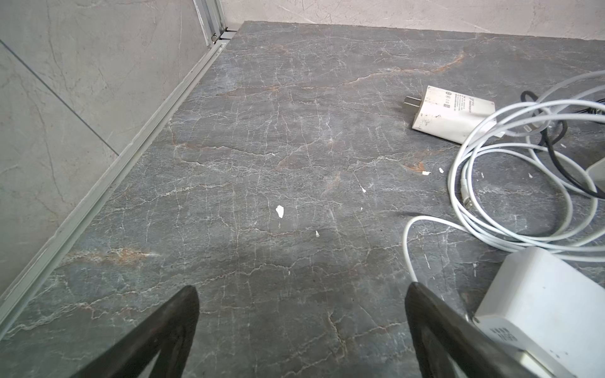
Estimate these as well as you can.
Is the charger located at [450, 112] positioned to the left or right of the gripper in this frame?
right

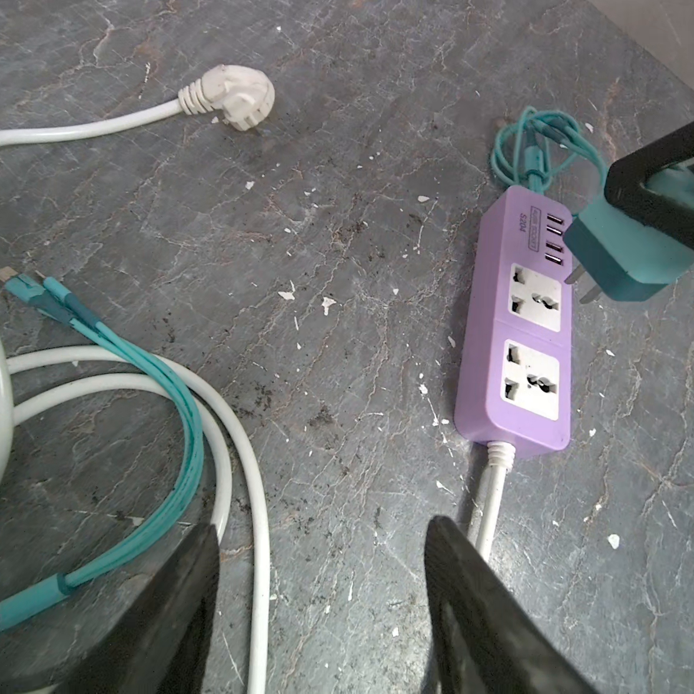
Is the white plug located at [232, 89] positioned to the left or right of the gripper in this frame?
left

